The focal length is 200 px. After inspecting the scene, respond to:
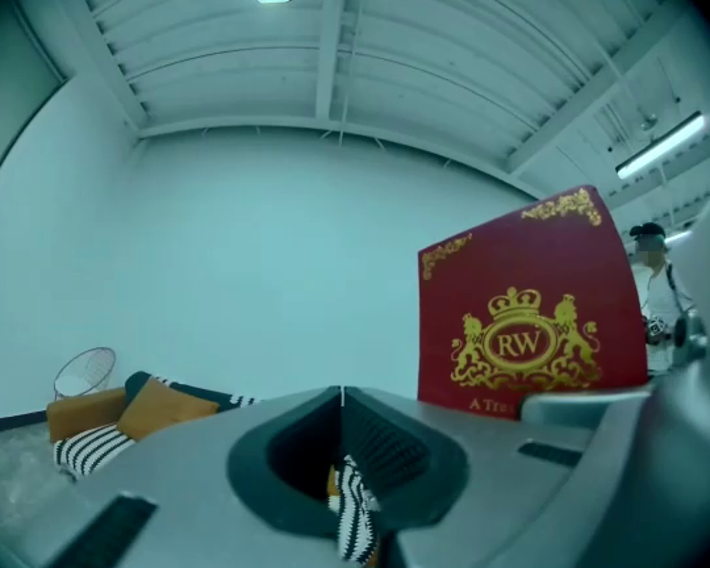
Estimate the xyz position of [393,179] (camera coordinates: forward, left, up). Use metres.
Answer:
(1.506, -0.318, 0.849)

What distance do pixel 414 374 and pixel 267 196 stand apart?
5.025ft

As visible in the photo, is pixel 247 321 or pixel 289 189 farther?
pixel 289 189

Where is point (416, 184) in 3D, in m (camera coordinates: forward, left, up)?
(1.541, -0.513, 0.830)

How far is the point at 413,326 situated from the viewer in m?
1.221

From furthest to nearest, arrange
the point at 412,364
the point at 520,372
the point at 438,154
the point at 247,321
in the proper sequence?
the point at 438,154, the point at 412,364, the point at 247,321, the point at 520,372

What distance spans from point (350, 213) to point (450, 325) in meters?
1.304

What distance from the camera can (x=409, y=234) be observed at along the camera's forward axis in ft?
4.576

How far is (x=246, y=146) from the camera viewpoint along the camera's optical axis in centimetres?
132.9

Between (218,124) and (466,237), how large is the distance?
2.094 meters

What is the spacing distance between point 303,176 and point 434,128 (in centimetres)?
124.5

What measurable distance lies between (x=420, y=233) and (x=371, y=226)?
0.373 m

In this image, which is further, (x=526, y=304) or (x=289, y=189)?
(x=289, y=189)

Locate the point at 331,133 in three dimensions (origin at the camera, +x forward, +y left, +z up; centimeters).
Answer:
(151.3, 19.0, 132.9)

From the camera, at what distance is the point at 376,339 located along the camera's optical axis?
116.1cm

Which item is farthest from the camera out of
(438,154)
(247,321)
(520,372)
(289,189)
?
(438,154)

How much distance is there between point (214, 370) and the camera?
36.92 inches

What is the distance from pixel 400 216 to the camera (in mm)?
1421

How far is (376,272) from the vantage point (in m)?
1.270

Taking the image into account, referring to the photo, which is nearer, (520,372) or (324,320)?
(520,372)

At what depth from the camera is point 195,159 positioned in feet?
3.999

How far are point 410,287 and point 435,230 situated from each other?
52.7 centimetres

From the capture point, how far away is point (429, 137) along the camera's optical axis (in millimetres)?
1497
